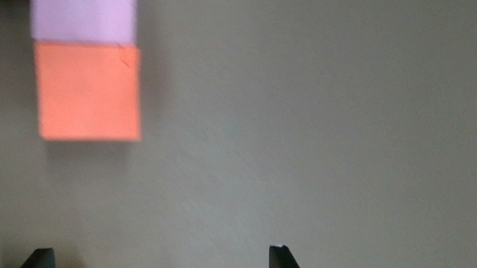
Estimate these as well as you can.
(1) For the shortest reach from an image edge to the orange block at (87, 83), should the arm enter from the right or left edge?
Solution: left
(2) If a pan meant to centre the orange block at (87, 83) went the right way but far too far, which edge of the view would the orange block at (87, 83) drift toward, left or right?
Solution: right
